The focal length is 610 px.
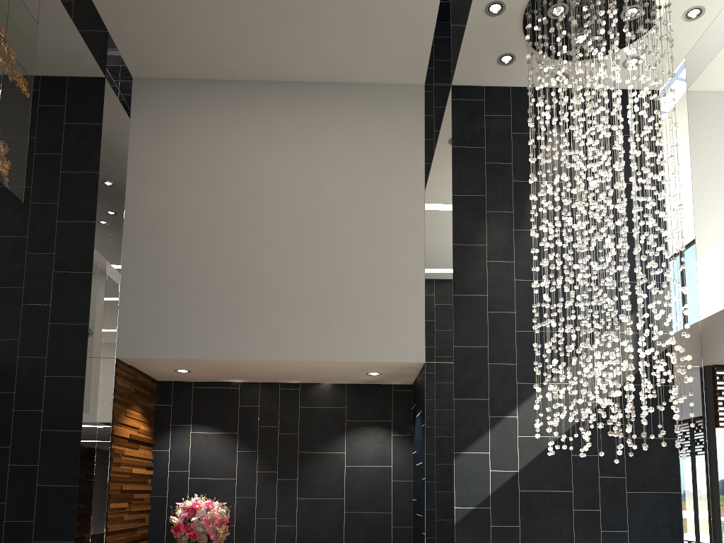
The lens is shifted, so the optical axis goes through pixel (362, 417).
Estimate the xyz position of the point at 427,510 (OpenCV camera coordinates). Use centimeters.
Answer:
(66, 94, 618)

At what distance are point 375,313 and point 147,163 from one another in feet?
9.72

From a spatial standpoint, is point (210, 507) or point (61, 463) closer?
point (61, 463)

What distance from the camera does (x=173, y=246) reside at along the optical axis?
6.47m

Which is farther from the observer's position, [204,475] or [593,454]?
[204,475]

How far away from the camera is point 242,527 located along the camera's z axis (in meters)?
7.40

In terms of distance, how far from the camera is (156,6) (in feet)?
18.7

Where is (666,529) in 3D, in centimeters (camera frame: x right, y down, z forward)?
(310, 113, 620)

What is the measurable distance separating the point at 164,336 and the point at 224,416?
59.1 inches

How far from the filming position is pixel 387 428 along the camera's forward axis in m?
7.57

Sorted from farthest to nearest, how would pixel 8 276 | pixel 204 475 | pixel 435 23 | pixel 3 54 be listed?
pixel 204 475
pixel 8 276
pixel 435 23
pixel 3 54

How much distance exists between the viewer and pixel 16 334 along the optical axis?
20.7 ft

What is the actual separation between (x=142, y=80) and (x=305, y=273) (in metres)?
2.83

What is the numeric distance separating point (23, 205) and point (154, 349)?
213 centimetres

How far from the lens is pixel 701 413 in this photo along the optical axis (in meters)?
6.36

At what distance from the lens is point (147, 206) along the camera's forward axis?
6.52 meters

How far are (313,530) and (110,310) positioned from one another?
3385 millimetres

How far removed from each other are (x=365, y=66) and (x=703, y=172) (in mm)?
3858

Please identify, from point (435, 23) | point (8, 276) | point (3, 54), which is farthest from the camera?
point (8, 276)

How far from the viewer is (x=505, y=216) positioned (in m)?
6.58

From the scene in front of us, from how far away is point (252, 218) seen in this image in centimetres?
652

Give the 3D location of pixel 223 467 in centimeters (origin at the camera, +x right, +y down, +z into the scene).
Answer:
(-170, 61, 748)
